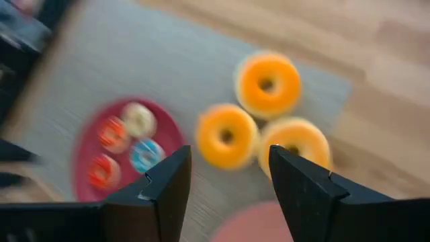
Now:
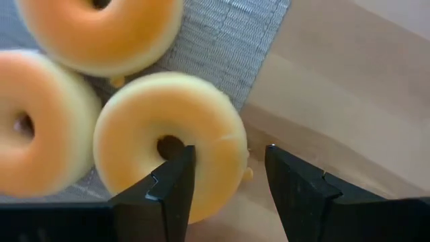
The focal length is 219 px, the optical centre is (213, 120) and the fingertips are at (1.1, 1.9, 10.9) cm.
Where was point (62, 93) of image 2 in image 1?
[250, 124]
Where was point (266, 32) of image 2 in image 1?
[339, 103]
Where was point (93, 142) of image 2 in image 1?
[261, 147]
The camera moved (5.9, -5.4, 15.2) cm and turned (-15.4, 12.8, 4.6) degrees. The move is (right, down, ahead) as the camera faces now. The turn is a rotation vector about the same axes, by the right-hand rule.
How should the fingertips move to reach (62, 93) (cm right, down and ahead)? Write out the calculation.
Match in image 1: (250, 124)
Lens distortion: small
Corrected for the turn = (250, 124) rotated by (15.4, -12.8, -4.6) degrees = (199, 63)
Shift in x = 199 − 62 = 137 px
Pixels from centre = 199 − 213 = -14 px
Depth = (focal length × move right − pixels from centre × move ahead) ÷ shift = (219 × 5.9 − (-14) × 15.2) ÷ 137 = (1292.1 − (-212.8)) ÷ 137 = 1504.9 ÷ 137 = 11.0 cm
Right of the camera ≈ -7.8 cm
Down from the camera ≈ -1.4 cm
Offset = (right, down, depth) − fingertips = (-7.8, -1.4, 11.0) − (1.1, 1.9, 10.9) = (-8.9, -3.3, 0.1) cm
Is that point where the fingertips would close? no
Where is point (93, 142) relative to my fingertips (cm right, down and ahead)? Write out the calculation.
Match in image 1: (261, 147)
Lens distortion: small
Corrected for the turn = (261, 147) rotated by (15.4, -12.8, -4.6) degrees = (211, 86)
Shift in x = 211 − 93 = 118 px
Pixels from centre = 211 − 213 = -2 px
Depth = (focal length × move right − pixels from centre × move ahead) ÷ shift = (219 × 5.9 − (-2) × 15.2) ÷ 118 = (1292.1 − (-30.4)) ÷ 118 = 1322.5 ÷ 118 = 11.2 cm
Right of the camera = (x − centre x) × depth ÷ focal length = (93 − 213) × 11.2 ÷ 219 = -6.1 cm
Down from the camera = (y − centre y) × depth ÷ focal length = (142 − 120) × 11.2 ÷ 219 = 1.1 cm
Offset = (right, down, depth) − fingertips = (-6.1, 1.1, 11.2) − (1.1, 1.9, 10.9) = (-7.2, -0.8, 0.3) cm
Is that point where the fingertips would close? no
